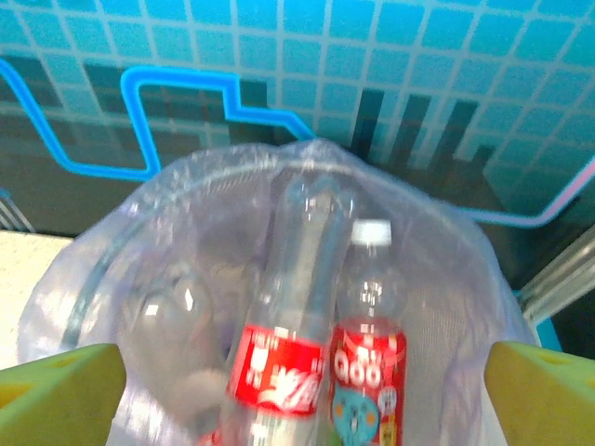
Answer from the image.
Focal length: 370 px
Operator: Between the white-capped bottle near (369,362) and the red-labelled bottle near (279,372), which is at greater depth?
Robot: The white-capped bottle is deeper.
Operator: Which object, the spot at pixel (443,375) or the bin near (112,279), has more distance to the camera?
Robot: The more distant is the spot at pixel (443,375).
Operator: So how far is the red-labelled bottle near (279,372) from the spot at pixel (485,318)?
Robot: It comes to 13.0 cm.
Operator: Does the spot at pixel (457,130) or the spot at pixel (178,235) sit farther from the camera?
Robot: It would be the spot at pixel (457,130).
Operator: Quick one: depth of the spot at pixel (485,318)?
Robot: Somewhere near 22.0 cm.
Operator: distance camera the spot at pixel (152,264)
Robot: Approximately 22.5 cm.
